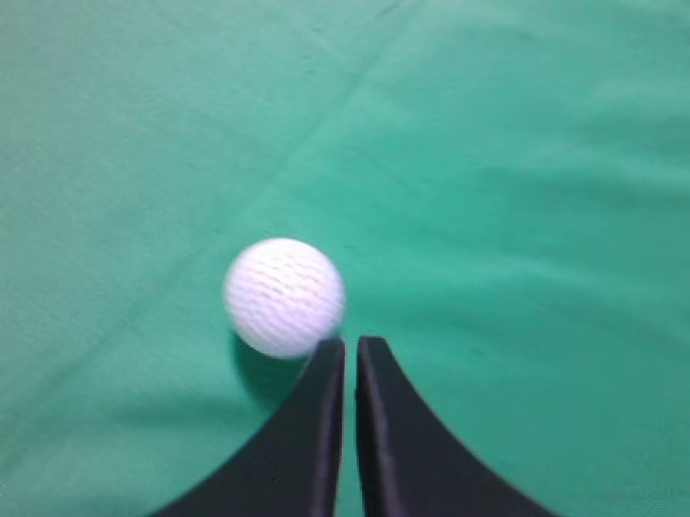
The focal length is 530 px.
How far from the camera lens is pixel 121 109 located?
8.38 inches

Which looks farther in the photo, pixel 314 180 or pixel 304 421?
pixel 314 180

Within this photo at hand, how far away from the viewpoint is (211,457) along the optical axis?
0.201 meters

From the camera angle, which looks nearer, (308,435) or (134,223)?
(308,435)

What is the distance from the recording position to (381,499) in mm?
69

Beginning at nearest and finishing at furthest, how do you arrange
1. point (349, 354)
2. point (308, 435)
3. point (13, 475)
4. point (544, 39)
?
point (308, 435) < point (349, 354) < point (13, 475) < point (544, 39)

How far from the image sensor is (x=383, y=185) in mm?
215

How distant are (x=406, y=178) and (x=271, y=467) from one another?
16.0 centimetres

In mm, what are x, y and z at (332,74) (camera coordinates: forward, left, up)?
(219, 5, 68)

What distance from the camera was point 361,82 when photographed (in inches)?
8.64

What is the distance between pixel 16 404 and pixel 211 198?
4.14 inches

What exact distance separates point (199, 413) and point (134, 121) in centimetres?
11.7

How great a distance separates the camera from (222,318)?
0.678ft

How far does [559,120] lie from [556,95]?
0.011m

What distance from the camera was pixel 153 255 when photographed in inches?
8.18

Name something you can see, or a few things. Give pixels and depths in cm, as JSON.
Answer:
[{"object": "ball", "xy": [286, 296], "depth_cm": 16.6}]

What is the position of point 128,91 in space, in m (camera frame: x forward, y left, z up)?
(0.214, 0.086, 0.060)

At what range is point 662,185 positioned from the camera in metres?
0.221
